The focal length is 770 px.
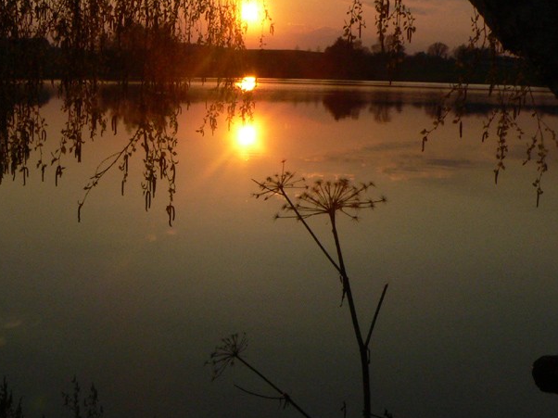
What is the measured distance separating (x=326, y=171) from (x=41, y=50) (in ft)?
34.4

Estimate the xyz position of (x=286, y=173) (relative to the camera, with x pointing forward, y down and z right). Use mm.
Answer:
(2592, -118, 26)

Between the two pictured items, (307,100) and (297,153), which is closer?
(297,153)

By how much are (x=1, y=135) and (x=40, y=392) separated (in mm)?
2565

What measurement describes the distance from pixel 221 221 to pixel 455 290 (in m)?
3.80

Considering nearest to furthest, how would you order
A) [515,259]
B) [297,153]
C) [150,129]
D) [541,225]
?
[150,129], [515,259], [541,225], [297,153]

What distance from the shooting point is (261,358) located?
235 inches

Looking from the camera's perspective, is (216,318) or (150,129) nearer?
(150,129)

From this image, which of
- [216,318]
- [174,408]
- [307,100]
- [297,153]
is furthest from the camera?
[307,100]

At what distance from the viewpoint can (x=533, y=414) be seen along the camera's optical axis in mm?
5267

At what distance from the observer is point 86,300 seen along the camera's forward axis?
7241 mm

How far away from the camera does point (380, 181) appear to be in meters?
13.4

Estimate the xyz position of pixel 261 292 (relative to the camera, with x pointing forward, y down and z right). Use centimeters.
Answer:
(743, 80, -17)

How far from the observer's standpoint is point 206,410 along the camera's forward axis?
5208mm

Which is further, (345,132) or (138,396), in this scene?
(345,132)

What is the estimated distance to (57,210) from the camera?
10.6 metres

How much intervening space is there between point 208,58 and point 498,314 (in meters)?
4.62

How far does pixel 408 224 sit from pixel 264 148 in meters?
6.89

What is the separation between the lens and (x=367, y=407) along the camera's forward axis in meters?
2.37

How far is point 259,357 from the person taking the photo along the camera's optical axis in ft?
19.7

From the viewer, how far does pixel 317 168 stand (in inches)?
553

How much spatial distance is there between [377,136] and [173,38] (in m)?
16.1

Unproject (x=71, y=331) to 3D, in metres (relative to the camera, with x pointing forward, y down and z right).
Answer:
(6.49, 1.04, -1.77)
